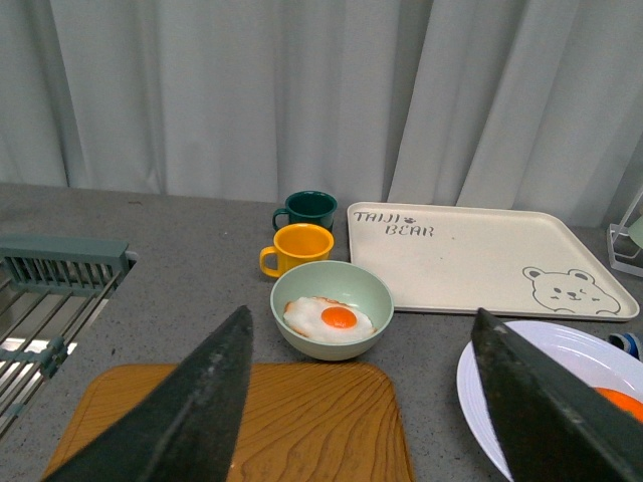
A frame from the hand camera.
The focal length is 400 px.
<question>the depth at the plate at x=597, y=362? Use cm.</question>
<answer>42.3 cm.</answer>
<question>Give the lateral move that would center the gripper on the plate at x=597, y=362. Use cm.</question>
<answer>Right: 28.5 cm.</answer>
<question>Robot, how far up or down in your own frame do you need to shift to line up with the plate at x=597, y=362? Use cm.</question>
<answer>Down: 25.1 cm.</answer>
